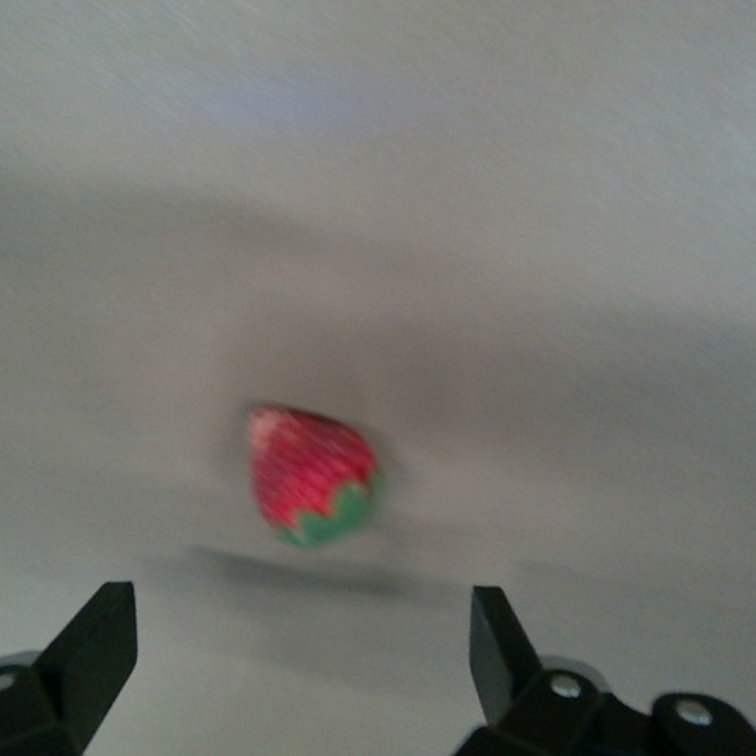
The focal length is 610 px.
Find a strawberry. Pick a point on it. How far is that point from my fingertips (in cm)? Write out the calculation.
Where the fingertips would meet: pixel (308, 602), depth ≈ 16.4 cm
Strawberry: pixel (315, 476), depth ≈ 13.8 cm
Forward = object depth − fingertip depth = 13.8 − 16.4 = -2.6 cm
Right of the fingertips ≈ 0.3 cm
Down from the fingertips ≈ -3.8 cm
Distance = √(forward² + right² + down²) = √((-2.6)² + 0.3² + (-3.8)²) = 4.6 cm
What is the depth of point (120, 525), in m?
0.17
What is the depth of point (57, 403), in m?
0.16
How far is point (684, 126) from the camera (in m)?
0.13
